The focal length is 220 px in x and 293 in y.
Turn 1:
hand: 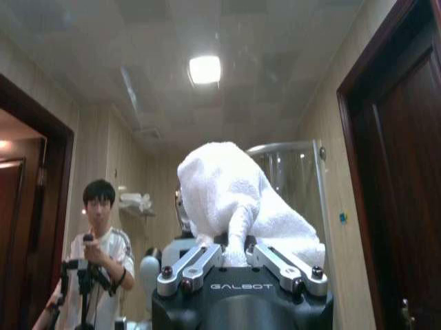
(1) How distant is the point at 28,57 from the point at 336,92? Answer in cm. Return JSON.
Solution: {"answer_cm": 223}
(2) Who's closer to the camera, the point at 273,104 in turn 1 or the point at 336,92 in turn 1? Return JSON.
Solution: {"answer": "point at 336,92 in turn 1"}
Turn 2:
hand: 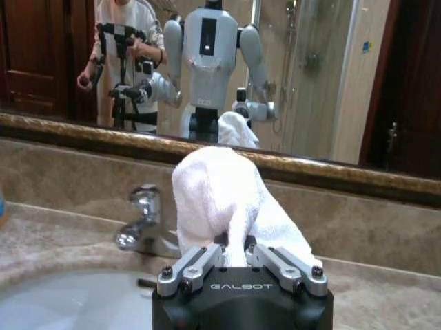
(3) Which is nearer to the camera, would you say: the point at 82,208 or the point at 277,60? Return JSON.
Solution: {"answer": "point at 82,208"}
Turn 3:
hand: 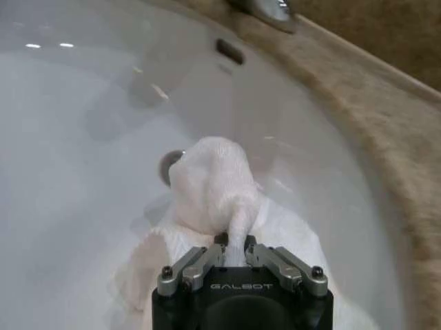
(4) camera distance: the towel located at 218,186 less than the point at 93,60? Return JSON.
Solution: {"answer": true}
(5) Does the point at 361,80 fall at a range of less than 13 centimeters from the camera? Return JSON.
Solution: {"answer": false}
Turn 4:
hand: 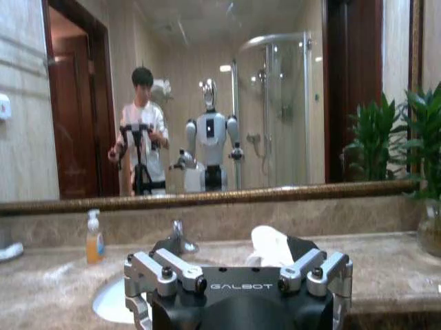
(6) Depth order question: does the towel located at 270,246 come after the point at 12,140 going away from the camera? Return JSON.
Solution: {"answer": false}
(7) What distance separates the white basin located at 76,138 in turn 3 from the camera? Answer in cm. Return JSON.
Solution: {"answer_cm": 30}
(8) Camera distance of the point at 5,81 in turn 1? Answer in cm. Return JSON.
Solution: {"answer_cm": 135}
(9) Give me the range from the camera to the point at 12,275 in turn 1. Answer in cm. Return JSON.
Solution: {"answer_cm": 158}
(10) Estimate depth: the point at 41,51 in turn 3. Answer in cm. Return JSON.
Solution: {"answer_cm": 31}
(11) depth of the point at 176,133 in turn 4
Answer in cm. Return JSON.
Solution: {"answer_cm": 343}
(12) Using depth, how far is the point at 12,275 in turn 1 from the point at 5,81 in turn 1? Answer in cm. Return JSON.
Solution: {"answer_cm": 101}
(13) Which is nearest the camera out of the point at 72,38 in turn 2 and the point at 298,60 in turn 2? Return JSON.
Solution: {"answer": "point at 72,38 in turn 2"}
